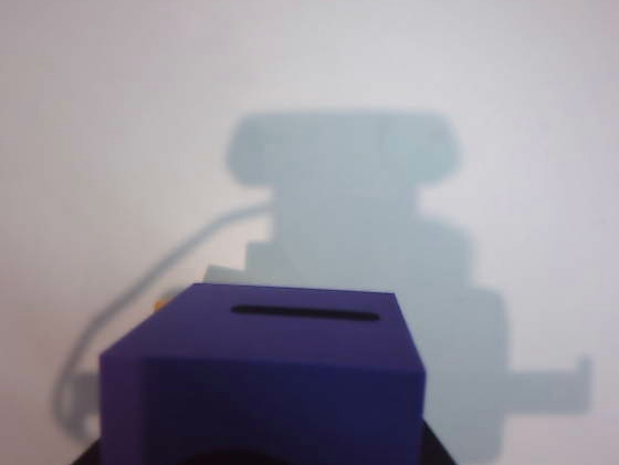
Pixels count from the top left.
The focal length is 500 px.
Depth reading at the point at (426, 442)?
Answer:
Approximately 9 cm.
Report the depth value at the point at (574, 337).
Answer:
Close to 19 cm.
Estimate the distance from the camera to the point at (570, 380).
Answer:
Depth: 19 cm.
